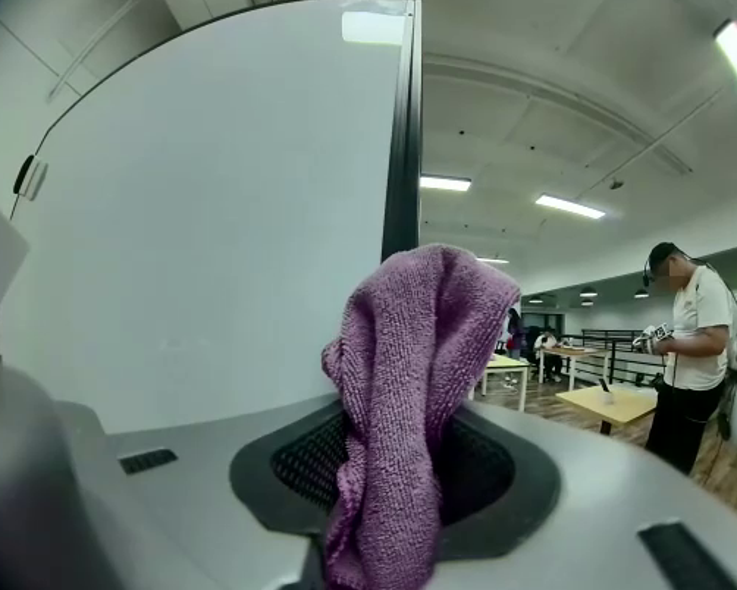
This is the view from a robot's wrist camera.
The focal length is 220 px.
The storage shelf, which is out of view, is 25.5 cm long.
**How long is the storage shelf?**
The storage shelf is 25.5 cm long.

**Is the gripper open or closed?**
The gripper looks closed on the item it is holding.

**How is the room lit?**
The room is lit by bright ceiling lights.

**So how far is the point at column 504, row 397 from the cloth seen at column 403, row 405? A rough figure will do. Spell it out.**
one hundred sixty-four inches

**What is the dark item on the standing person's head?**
A black cap

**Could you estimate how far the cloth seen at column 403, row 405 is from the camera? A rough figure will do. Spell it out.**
three inches

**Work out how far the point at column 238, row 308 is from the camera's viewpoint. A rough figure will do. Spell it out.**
five inches

